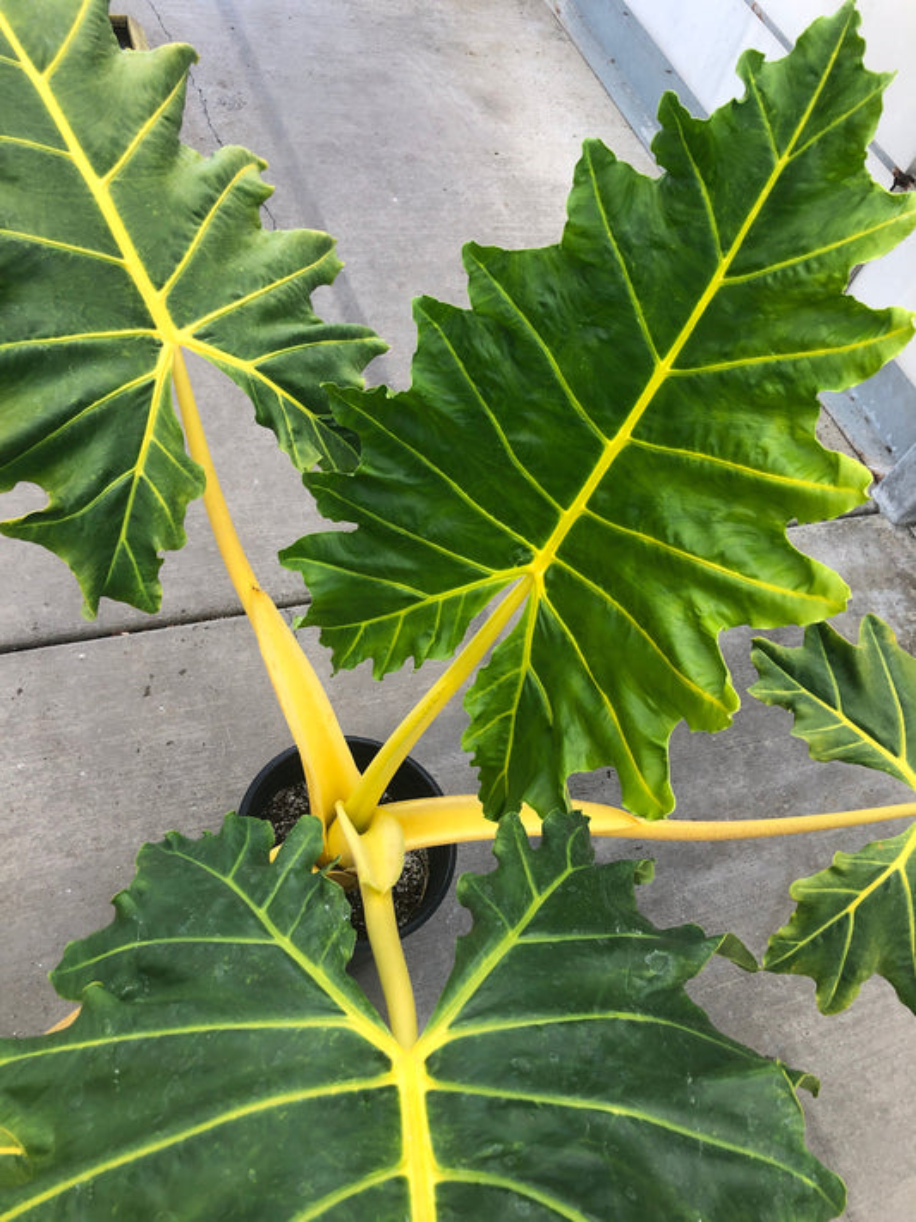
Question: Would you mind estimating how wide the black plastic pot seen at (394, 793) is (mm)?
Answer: Approx. 221 mm.

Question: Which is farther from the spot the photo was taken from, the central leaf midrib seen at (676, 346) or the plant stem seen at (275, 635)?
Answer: The plant stem.

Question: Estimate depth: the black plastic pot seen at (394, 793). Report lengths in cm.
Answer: Approx. 144.6 cm.

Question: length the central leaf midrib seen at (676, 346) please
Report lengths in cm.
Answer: Approx. 47.2 cm.

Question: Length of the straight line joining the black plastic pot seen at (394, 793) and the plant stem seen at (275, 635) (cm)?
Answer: Approx. 25.6 cm.

